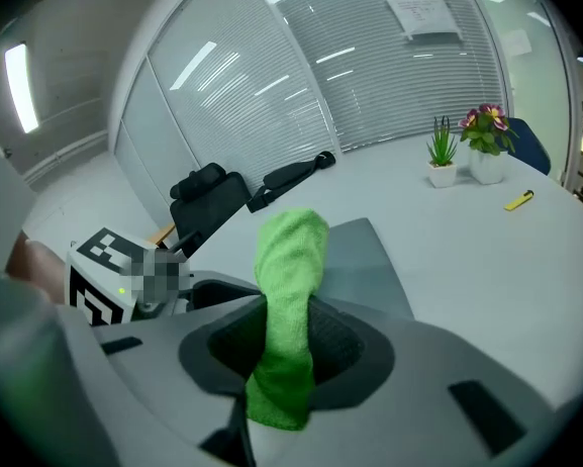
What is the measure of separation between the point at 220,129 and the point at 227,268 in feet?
3.35

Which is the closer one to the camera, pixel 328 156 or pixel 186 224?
pixel 328 156

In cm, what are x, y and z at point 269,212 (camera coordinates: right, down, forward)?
(-7.1, -6.6, 47.5)

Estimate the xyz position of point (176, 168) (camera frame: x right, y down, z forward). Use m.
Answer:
(-1.163, -0.641, 1.222)

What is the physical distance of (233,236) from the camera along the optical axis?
0.44m

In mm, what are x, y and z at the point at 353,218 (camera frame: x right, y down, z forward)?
(115, -26, 272)

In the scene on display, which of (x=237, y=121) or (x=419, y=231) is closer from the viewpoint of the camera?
(x=419, y=231)

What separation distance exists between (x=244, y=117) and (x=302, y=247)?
40.08 inches

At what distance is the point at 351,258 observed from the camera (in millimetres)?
190

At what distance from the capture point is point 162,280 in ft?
0.38

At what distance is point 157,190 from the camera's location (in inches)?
63.29

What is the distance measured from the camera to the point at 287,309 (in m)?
0.10

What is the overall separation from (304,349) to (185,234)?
1.29 meters

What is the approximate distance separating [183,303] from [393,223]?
0.964 feet

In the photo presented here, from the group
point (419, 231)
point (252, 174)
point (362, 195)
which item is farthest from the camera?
point (252, 174)

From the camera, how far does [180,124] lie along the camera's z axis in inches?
35.10

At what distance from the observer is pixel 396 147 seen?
511 mm

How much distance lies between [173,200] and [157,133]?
0.83 m

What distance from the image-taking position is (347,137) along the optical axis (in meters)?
0.69

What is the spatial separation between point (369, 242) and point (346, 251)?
0.114ft

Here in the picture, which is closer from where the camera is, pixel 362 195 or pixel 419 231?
pixel 419 231

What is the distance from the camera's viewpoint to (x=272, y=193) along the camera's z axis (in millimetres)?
557

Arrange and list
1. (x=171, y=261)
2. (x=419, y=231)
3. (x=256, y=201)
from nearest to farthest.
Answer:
1. (x=171, y=261)
2. (x=419, y=231)
3. (x=256, y=201)
